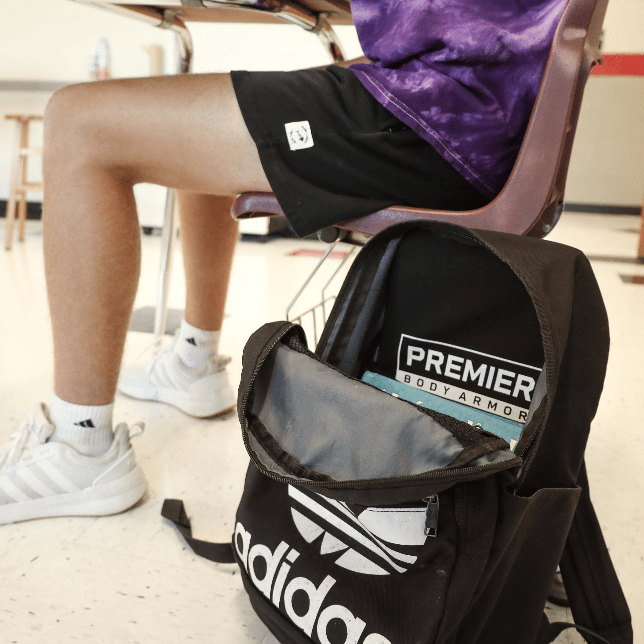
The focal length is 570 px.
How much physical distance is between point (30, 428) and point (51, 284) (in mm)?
211

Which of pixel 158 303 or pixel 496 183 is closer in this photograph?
pixel 496 183

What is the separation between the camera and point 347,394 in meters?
0.49

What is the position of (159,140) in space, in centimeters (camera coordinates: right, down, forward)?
(-20, -22, 71)

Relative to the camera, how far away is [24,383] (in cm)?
121

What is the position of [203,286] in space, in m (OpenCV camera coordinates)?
(-0.23, -0.07, 1.10)

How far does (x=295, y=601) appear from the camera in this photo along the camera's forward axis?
1.68 feet

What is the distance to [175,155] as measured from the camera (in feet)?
2.35

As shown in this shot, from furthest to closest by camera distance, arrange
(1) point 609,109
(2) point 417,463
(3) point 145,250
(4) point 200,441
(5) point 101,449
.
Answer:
(1) point 609,109, (3) point 145,250, (4) point 200,441, (5) point 101,449, (2) point 417,463

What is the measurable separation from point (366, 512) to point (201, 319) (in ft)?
2.37

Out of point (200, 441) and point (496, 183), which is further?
point (200, 441)

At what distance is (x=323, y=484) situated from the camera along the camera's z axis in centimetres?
44

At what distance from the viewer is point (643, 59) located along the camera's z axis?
4.21 m

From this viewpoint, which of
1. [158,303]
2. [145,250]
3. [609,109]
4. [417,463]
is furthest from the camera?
[609,109]

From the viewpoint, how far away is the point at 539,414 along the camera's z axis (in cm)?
45

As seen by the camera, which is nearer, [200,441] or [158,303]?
[200,441]

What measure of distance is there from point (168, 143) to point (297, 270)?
1.73 meters

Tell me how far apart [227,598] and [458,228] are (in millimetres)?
481

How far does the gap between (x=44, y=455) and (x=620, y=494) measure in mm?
846

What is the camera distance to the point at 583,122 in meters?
5.11

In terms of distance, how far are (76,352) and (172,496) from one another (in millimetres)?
259

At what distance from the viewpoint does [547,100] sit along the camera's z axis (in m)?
0.61

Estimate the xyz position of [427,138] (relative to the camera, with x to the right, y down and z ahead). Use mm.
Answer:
(122, -212, 665)
